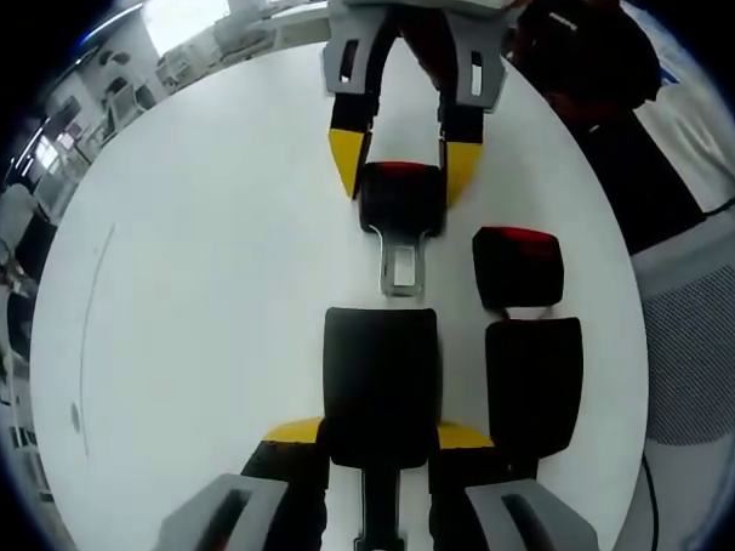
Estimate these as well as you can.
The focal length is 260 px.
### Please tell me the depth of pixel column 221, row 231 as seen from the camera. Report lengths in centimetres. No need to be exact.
The distance between the camera and pixel column 221, row 231 comes out to 16 cm.

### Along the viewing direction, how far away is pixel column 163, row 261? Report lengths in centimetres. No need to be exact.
From the viewpoint of this photo, pixel column 163, row 261 is 16 cm away.

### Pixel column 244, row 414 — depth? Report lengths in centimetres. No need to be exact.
The camera sees pixel column 244, row 414 at a depth of 12 cm.

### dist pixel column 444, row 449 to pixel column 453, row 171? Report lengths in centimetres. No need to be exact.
The direct distance between pixel column 444, row 449 and pixel column 453, row 171 works out to 14 cm.

